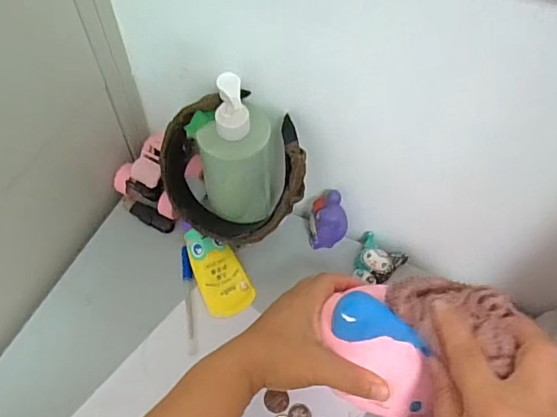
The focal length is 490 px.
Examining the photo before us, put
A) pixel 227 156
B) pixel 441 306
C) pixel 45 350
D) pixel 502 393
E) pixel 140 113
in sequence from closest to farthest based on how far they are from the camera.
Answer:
1. pixel 502 393
2. pixel 441 306
3. pixel 227 156
4. pixel 45 350
5. pixel 140 113

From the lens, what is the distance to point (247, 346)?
0.37 meters

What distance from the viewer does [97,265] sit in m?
0.53

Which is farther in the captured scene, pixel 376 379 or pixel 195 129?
pixel 195 129

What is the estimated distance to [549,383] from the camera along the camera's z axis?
0.30 metres

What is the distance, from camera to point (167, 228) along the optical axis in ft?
1.78

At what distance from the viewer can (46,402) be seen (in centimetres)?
48.2

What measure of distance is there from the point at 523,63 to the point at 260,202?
26.9cm

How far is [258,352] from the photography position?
36.7 cm

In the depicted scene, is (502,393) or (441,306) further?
(441,306)

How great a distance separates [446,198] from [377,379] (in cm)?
20.7

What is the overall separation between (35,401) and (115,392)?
0.09 m

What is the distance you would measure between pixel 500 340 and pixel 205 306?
28.2cm

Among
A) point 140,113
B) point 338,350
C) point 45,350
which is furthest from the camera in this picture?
point 140,113

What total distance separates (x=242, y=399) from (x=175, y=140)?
25.7cm

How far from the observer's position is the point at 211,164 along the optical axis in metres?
0.45

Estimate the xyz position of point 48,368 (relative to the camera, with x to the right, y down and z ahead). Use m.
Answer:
(-0.239, 0.166, 0.491)

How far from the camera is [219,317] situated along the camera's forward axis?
1.651 feet

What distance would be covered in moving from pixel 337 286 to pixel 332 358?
81 millimetres

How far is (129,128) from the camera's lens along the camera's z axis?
541mm

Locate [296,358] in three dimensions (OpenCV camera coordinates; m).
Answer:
(0.013, 0.114, 0.372)

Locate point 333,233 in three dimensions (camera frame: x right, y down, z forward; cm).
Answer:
(5.6, 2.6, 51.1)

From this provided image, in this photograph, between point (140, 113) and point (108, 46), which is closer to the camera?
point (108, 46)
